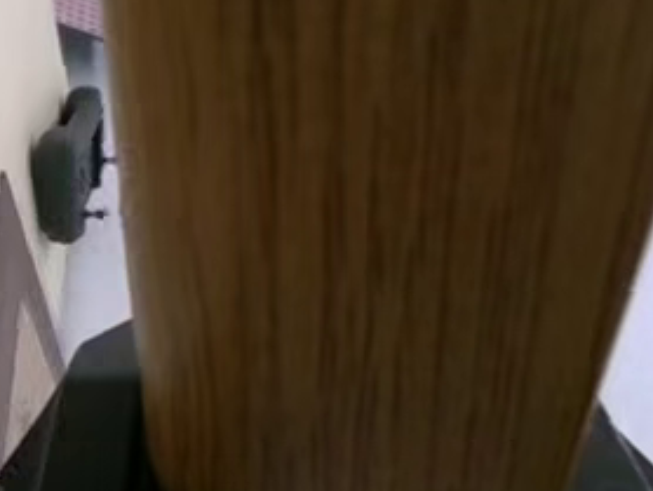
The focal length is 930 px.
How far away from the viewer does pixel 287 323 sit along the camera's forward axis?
0.054 m

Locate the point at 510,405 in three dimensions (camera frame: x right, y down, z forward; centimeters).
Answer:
(1.1, 1.0, 5.8)

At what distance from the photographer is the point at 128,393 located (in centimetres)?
7.3

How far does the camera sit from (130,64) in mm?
51

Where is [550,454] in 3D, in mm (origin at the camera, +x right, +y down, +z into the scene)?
(14, 13, 61)

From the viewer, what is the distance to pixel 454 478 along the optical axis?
6.0cm

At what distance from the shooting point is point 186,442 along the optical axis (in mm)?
61

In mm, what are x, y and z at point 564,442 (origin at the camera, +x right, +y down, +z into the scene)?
(15, 13, 61)

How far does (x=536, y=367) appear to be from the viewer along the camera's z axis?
0.187 ft

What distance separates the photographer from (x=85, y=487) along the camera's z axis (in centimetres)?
6.3

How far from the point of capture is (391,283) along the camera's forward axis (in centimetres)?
5.3

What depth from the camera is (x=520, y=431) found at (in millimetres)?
59
